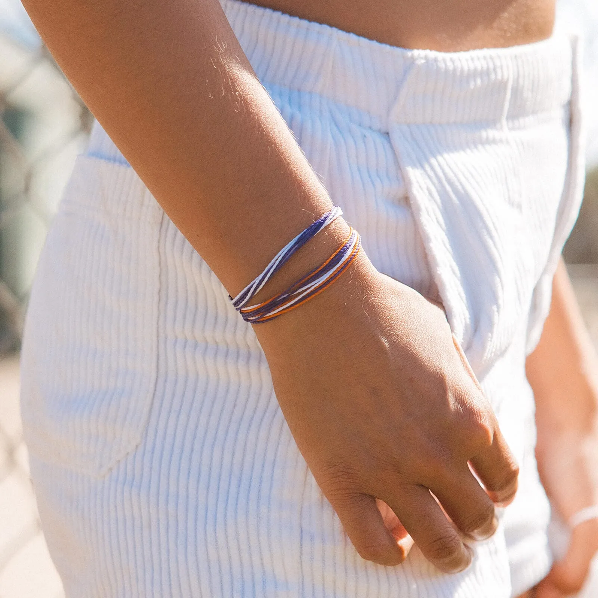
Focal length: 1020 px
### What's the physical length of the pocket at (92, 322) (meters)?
0.143 meters end to end.

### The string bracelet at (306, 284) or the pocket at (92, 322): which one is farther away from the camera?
I think the pocket.

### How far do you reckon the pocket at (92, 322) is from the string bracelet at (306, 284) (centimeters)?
Just about 12.4 centimeters.

